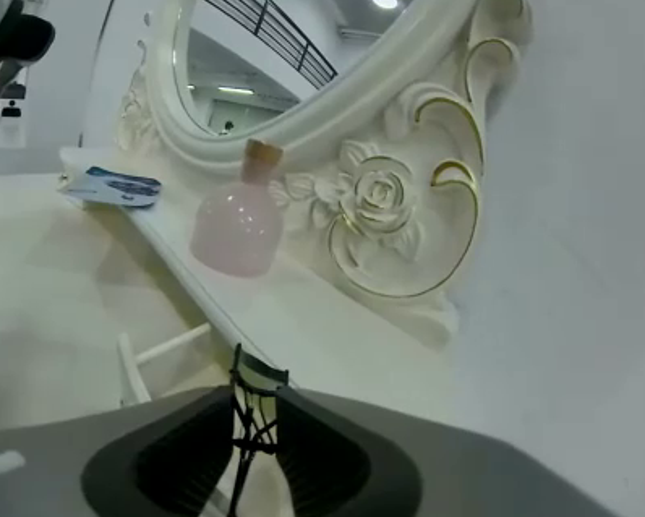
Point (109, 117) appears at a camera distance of 0.51 metres.
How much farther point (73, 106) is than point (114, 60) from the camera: 0.11 metres.
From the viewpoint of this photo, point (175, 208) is 0.26 metres away.
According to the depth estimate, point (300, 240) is 0.26 metres from the camera.
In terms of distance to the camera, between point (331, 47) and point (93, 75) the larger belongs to point (331, 47).
